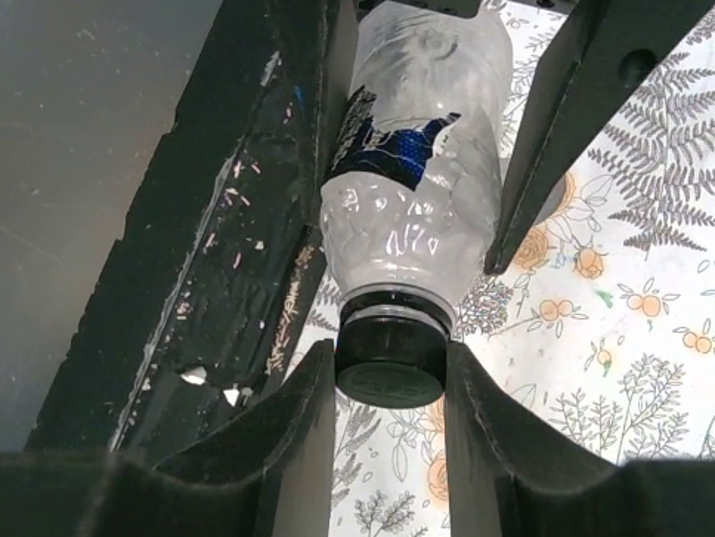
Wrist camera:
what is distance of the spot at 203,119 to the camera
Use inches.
It's 16.3 in away.
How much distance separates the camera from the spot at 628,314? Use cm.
Estimated at 33.6 cm.
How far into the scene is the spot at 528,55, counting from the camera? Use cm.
Estimated at 38.9 cm.
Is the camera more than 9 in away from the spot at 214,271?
yes
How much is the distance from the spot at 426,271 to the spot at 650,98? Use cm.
Close to 30.0 cm.
